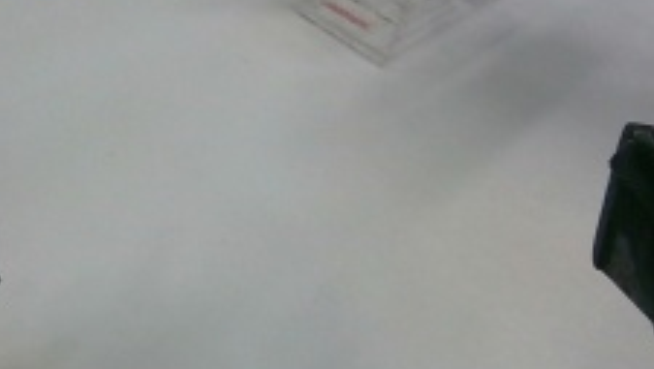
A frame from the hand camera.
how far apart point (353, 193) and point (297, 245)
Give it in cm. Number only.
4.6

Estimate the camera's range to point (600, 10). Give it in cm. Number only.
51.1

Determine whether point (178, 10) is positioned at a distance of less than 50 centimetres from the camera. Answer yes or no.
yes

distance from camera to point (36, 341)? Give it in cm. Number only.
23.1

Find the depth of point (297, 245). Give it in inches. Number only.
11.5

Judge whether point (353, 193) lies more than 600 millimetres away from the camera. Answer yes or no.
no

